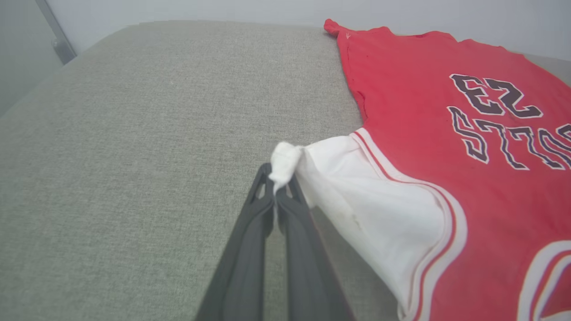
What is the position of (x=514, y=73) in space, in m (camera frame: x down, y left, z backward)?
(-0.131, -0.346, -0.312)

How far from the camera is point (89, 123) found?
0.683 ft

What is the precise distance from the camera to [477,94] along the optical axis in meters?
0.262

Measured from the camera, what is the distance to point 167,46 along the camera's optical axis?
1.032 feet

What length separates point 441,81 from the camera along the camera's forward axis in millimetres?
276

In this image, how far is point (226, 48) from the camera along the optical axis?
1.021 ft

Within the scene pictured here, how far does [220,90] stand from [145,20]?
0.549 meters

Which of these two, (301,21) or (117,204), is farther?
(301,21)

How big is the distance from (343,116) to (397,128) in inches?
2.10

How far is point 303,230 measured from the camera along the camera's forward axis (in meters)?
0.069

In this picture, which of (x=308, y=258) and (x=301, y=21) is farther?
(x=301, y=21)

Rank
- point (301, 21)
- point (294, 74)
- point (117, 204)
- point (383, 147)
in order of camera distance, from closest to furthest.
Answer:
point (117, 204)
point (383, 147)
point (294, 74)
point (301, 21)

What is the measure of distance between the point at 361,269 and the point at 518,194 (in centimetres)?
15.2

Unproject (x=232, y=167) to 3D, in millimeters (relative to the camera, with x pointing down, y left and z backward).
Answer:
(6, 44, -183)

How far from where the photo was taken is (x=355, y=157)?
7.22 inches

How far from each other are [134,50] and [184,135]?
0.718ft

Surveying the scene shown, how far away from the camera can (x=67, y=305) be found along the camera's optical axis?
124 millimetres

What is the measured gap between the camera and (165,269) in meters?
0.142

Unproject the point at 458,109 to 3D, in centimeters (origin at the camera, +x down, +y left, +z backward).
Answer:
(-5.7, -19.3, -24.1)

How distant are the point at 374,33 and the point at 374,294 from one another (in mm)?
387

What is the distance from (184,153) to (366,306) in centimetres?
17.5

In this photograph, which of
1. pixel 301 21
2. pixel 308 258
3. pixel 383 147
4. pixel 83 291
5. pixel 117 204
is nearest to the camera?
pixel 308 258

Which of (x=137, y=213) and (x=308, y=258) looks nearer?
(x=308, y=258)
